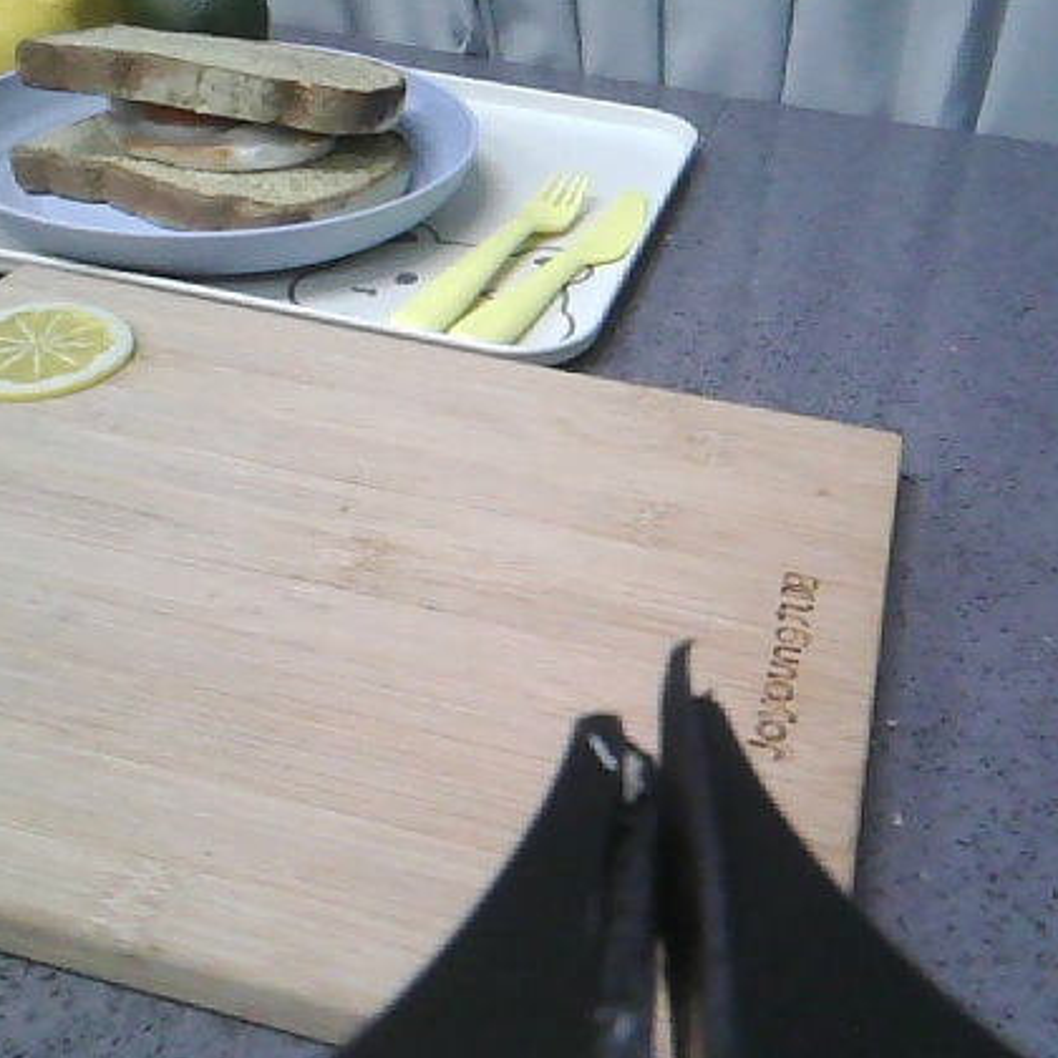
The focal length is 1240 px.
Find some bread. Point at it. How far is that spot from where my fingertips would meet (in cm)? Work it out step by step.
Where the fingertips would meet: pixel (661, 805), depth ≈ 11.7 cm
Bread: pixel (210, 76), depth ≈ 50.0 cm
Forward = object depth − fingertip depth = 50.0 − 11.7 = 38.3 cm
Right of the fingertips ≈ -17.1 cm
Down from the fingertips ≈ -18.7 cm
Distance = √(forward² + right² + down²) = √(38.3² + (-17.1)² + (-18.7)²) = 45.9 cm
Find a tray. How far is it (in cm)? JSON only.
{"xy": [646, 139], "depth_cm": 65.1}
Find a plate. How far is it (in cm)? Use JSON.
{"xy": [432, 154], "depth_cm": 57.0}
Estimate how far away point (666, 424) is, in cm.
41.3
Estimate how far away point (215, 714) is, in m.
0.298
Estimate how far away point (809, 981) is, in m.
0.071
